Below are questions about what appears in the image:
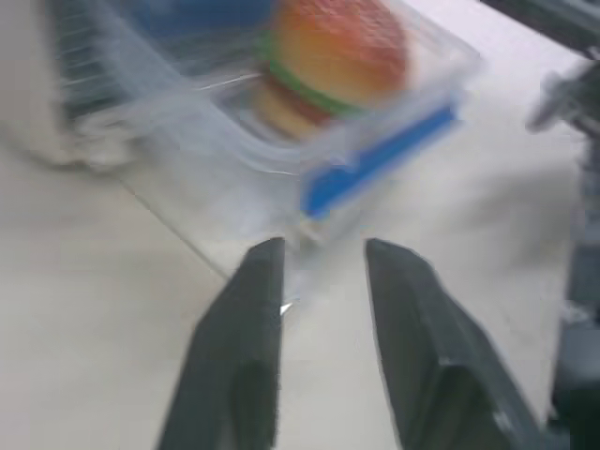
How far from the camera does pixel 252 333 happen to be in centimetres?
6.4

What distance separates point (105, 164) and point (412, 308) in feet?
0.675

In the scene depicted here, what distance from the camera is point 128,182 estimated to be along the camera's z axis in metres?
0.223

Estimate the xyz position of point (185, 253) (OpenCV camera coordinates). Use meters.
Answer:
(-0.065, 0.015, 0.209)

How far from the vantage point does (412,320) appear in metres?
0.067

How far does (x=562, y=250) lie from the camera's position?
0.960 feet

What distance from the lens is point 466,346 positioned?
0.060m

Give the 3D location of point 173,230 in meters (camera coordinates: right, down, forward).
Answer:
(-0.074, 0.002, 0.217)

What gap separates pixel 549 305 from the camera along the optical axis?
0.852ft

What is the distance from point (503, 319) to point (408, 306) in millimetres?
213

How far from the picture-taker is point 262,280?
0.075m

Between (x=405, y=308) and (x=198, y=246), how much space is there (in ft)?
0.538

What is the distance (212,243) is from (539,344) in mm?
220

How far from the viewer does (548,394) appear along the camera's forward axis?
0.729 ft

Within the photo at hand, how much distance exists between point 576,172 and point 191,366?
40.5cm

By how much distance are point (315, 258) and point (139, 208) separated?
10.8cm

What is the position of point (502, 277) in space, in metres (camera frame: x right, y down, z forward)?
(0.145, 0.036, 0.262)

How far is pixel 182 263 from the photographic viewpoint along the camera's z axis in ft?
0.675
